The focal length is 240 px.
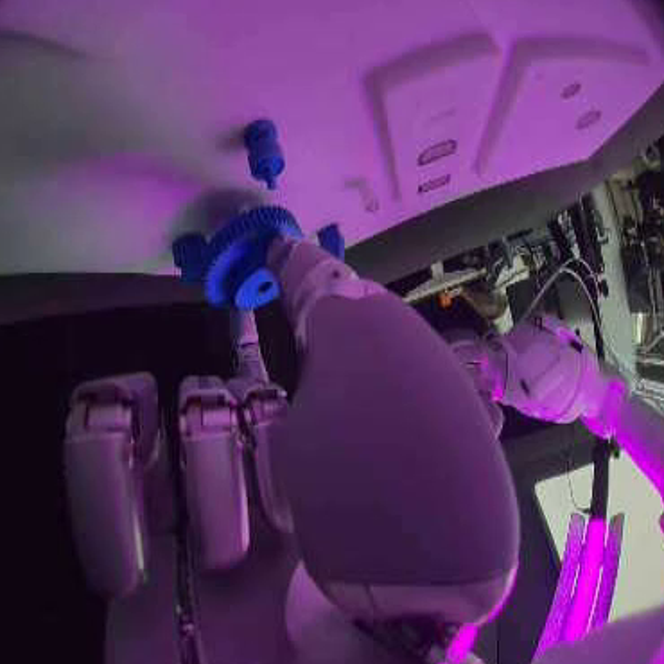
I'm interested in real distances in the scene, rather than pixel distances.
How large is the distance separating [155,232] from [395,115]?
12.6cm

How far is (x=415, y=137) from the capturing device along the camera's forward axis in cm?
10.4

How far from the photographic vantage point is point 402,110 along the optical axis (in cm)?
8.5

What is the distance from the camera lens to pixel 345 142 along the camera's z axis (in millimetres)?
106

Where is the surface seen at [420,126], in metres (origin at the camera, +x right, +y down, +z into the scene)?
(0.043, -0.078, 0.096)

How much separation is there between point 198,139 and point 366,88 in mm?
66

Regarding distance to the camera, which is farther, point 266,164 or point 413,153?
point 413,153

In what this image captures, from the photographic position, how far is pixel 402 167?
0.421ft

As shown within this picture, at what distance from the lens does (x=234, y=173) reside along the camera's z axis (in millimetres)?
97

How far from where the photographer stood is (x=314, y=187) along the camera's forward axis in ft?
0.442

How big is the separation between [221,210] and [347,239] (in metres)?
0.140

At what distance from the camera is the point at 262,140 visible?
0.078 m

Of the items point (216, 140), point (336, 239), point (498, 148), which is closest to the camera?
point (216, 140)

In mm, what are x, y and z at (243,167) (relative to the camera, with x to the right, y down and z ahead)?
(-39, -61, 97)

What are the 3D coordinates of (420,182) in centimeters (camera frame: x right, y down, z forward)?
(6.2, -8.2, 15.0)

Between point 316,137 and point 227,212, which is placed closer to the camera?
point 316,137

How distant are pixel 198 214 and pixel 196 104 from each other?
0.060m

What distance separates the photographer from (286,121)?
0.269 feet

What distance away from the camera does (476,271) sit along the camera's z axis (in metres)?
1.360

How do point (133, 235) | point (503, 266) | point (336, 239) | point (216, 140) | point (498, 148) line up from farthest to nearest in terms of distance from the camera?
point (503, 266)
point (336, 239)
point (498, 148)
point (133, 235)
point (216, 140)

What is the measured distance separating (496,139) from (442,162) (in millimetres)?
37

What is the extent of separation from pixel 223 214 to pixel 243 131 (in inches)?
2.02

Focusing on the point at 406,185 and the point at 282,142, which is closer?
the point at 282,142
